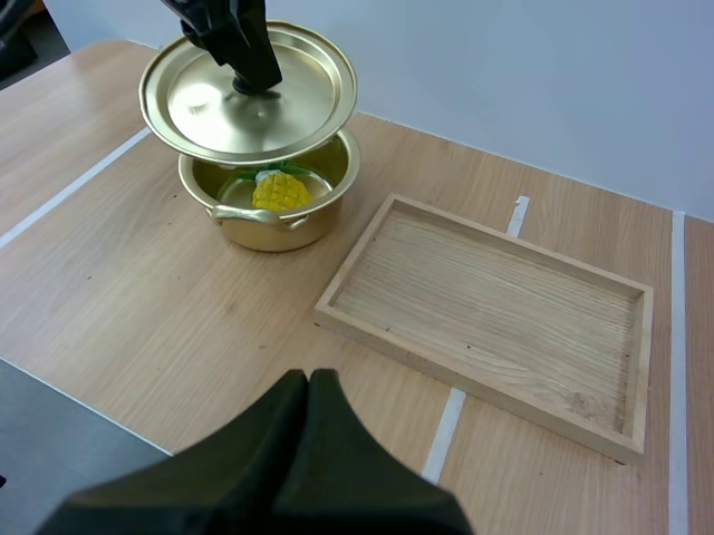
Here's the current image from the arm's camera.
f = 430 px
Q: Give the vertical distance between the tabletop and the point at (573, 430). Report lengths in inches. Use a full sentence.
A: Measured up from the tabletop, the point at (573, 430) is at 0.6 inches.
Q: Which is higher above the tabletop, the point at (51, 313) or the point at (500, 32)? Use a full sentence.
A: The one that's higher is the point at (500, 32).
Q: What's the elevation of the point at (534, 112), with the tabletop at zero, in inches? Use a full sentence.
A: The point at (534, 112) is 2.5 inches above the tabletop.
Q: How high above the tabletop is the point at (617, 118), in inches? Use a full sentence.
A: The point at (617, 118) is 3.3 inches above the tabletop.
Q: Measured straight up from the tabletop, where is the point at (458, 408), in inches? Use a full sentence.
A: Measured up from the tabletop, the point at (458, 408) is at 0.0 inches.
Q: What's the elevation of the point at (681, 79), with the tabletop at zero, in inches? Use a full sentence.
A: Measured up from the tabletop, the point at (681, 79) is at 5.3 inches.
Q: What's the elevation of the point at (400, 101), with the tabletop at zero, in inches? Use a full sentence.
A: Relative to the tabletop, the height of the point at (400, 101) is 1.2 inches.
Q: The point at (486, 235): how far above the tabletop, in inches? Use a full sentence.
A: Measured up from the tabletop, the point at (486, 235) is at 0.8 inches.
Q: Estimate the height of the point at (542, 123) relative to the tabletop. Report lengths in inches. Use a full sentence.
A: Relative to the tabletop, the height of the point at (542, 123) is 2.1 inches.
